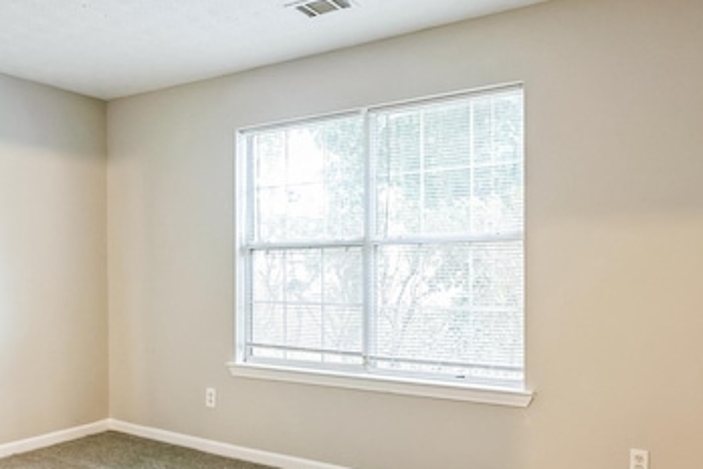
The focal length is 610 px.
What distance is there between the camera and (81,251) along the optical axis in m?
4.41

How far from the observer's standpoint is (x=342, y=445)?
3.42 m

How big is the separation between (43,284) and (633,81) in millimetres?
3782

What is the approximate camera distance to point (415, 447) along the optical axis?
317cm

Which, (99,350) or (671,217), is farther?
(99,350)

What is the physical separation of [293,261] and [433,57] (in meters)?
1.42

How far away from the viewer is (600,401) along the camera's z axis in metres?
2.69

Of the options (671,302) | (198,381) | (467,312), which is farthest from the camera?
(198,381)

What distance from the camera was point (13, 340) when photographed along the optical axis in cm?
397

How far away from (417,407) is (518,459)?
58 centimetres

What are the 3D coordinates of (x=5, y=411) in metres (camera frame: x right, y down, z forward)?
(-2.26, 1.16, 3.89)

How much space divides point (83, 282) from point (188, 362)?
1.04m

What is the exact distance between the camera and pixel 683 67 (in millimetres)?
2612

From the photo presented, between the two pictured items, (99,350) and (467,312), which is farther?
(99,350)

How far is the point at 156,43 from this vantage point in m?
3.48

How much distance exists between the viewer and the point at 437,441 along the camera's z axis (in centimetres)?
310

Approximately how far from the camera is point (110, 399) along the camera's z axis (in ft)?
14.8

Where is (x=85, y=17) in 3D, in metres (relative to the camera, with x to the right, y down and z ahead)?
(-1.33, -1.07, 3.13)

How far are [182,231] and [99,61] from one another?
115 cm

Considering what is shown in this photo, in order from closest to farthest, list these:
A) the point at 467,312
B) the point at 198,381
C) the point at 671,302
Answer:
1. the point at 671,302
2. the point at 467,312
3. the point at 198,381

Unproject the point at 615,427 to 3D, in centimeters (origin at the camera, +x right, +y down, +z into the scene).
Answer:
(117, 86, 265)

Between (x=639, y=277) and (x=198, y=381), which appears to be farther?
(x=198, y=381)

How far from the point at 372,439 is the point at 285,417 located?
0.61 m
